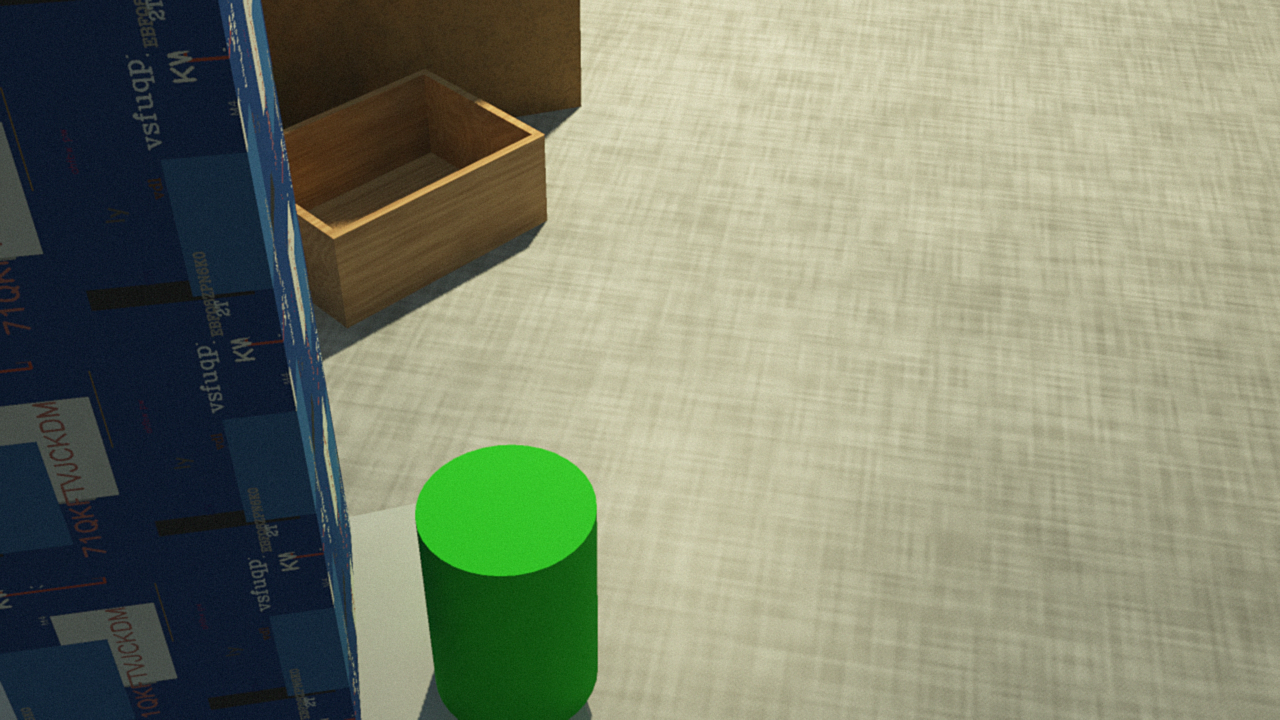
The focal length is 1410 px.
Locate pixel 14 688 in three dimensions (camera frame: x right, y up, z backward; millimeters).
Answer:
(-122, -64, -275)

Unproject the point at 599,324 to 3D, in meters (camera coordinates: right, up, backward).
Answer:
(-0.017, 0.015, -0.584)

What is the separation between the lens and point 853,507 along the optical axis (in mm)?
506

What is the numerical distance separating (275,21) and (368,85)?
0.054 meters

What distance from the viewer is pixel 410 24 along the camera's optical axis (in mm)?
660

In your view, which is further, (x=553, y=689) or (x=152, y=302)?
(x=553, y=689)

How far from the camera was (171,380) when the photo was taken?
9.26 inches

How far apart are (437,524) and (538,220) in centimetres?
35.7

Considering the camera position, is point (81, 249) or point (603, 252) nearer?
point (81, 249)

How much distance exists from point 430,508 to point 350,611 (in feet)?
0.149

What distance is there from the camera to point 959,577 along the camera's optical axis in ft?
1.580

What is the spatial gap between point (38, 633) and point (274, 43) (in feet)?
1.403

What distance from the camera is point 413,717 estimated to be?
321mm

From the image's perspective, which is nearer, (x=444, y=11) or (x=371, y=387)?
(x=371, y=387)

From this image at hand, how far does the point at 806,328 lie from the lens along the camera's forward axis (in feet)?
1.917

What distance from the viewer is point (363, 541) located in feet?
1.189

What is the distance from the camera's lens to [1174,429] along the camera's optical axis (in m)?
0.540
